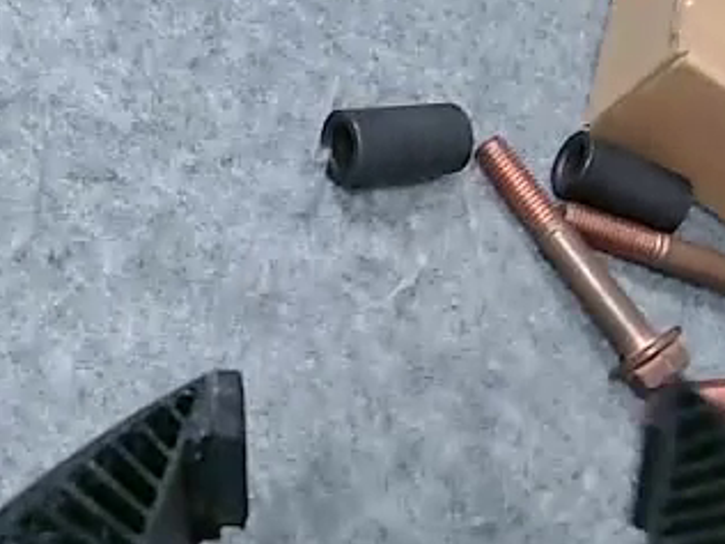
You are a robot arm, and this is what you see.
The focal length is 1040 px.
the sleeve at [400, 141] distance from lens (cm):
26
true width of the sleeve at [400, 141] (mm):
20
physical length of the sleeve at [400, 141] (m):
0.04
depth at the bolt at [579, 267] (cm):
27
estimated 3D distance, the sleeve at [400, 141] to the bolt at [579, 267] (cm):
6
